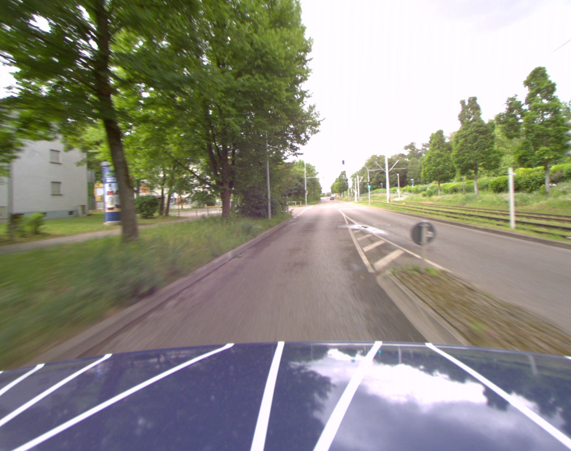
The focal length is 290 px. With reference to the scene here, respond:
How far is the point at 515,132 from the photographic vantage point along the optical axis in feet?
72.5

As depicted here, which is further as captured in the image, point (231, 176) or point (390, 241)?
point (231, 176)

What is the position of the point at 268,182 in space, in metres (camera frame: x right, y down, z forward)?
(-1.16, -2.89, 18.66)

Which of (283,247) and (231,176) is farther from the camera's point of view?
(231,176)

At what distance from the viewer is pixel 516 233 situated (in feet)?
36.1

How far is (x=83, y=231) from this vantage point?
51.9ft

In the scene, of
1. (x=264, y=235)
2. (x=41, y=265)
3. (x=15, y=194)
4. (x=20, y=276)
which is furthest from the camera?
(x=15, y=194)

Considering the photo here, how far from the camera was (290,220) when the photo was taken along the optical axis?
890 inches

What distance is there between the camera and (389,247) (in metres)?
9.52

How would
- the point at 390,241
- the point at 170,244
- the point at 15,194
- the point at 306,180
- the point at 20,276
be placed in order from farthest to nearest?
the point at 306,180 → the point at 15,194 → the point at 390,241 → the point at 170,244 → the point at 20,276

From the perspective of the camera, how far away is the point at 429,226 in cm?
1475

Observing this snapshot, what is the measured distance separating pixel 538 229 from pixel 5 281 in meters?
18.1

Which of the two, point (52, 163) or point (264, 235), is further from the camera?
point (52, 163)

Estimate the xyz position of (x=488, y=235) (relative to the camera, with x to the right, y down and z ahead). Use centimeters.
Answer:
(749, 34, 1081)

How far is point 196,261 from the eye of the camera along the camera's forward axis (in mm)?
6609

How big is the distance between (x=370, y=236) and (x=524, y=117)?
18.1 metres

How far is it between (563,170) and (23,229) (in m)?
39.9

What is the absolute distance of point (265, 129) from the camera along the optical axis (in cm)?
1283

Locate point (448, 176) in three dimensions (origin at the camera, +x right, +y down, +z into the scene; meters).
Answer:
(22.14, -6.70, 39.05)

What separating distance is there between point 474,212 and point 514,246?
53.4 ft

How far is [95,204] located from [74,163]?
4568 mm

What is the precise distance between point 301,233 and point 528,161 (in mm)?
18594

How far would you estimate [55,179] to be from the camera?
23.2 m
